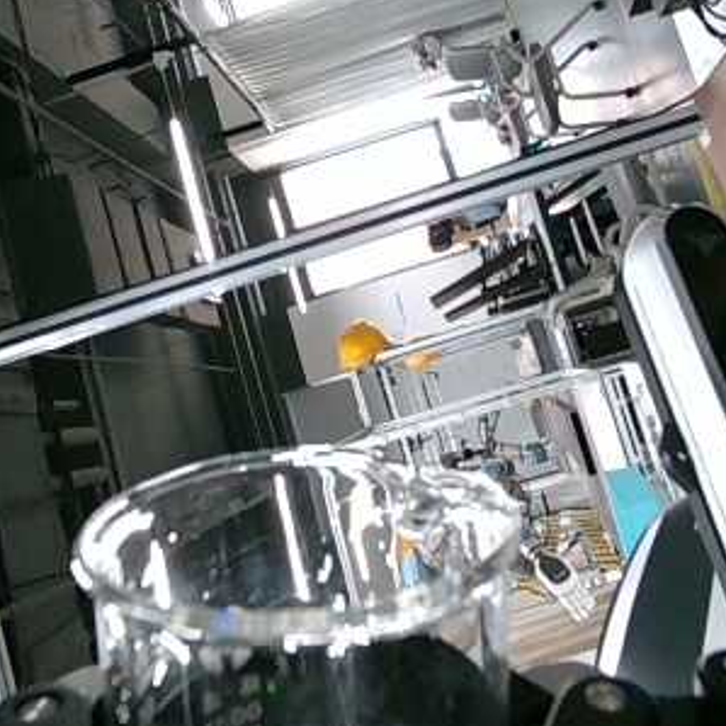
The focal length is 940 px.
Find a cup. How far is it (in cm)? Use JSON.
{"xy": [379, 724], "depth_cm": 9.3}
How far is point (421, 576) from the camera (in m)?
0.123
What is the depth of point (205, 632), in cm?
9.2
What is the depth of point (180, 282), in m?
1.275
